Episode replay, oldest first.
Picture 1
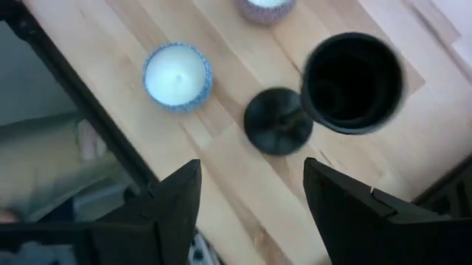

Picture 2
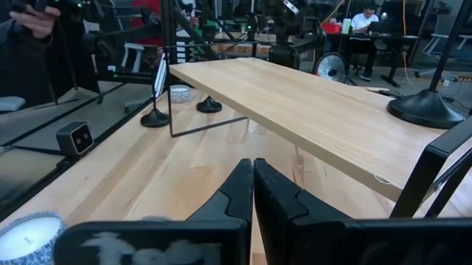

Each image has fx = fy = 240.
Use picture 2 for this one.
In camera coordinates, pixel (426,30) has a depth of 345.3cm.
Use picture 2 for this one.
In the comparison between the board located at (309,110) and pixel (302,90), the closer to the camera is the board located at (309,110).
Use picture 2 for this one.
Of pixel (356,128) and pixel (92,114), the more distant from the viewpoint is pixel (92,114).
